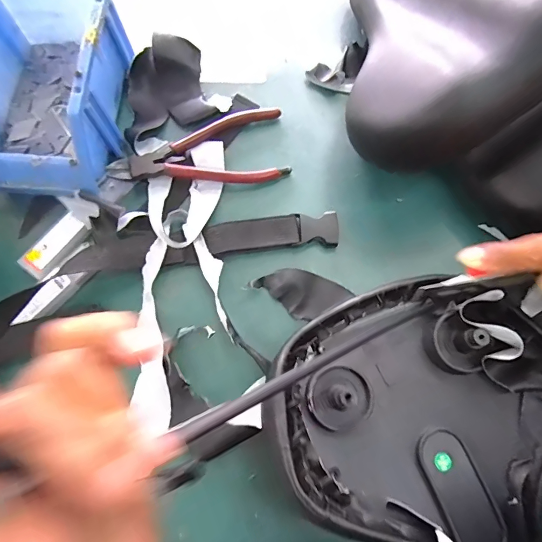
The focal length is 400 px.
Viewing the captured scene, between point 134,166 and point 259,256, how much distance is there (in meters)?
0.133

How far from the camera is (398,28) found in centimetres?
30.4

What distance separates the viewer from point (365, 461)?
0.240m

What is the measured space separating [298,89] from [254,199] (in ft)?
0.414

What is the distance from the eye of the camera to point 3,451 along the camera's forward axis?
10.7 centimetres

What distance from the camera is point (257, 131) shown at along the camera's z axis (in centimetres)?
37.0

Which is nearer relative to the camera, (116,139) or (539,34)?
(539,34)

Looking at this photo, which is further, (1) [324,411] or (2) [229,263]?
(2) [229,263]

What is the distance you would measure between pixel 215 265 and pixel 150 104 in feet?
0.572

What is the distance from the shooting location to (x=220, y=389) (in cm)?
29.3

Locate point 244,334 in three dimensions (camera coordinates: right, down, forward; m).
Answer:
(-0.021, 0.050, 0.309)

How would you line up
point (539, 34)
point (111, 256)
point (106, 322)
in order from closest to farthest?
1. point (106, 322)
2. point (539, 34)
3. point (111, 256)

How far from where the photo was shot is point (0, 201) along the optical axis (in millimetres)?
355

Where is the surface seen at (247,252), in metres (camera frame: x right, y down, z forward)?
(-0.020, -0.015, 0.328)

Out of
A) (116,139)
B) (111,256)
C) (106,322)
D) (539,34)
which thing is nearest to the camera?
(106,322)

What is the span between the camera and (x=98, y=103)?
1.026ft

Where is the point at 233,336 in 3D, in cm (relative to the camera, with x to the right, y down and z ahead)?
(-2.8, 4.9, 29.8)

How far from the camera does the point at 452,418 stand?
9.93 inches

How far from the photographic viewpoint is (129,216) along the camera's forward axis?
12.96 inches

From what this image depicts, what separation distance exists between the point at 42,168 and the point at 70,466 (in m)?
0.271

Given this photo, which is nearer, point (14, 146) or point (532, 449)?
point (532, 449)

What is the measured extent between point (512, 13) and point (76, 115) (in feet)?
0.960

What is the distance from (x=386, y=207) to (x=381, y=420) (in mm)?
180
